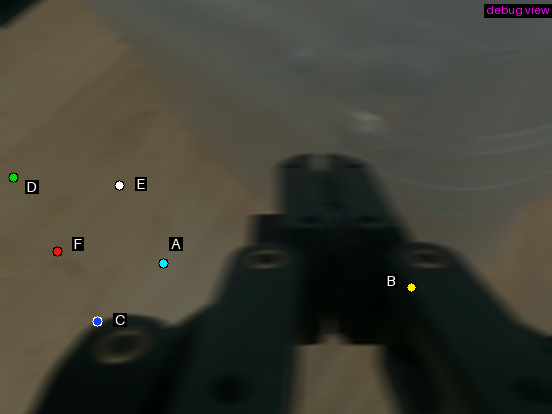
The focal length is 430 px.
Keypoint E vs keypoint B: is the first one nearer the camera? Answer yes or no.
no

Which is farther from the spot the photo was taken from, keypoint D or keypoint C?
keypoint D

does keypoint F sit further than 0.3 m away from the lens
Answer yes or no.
no

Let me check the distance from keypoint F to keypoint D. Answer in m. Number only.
0.068

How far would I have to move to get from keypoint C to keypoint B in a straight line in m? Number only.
0.176

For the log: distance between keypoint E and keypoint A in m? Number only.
0.059

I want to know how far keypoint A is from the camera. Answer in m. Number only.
0.211

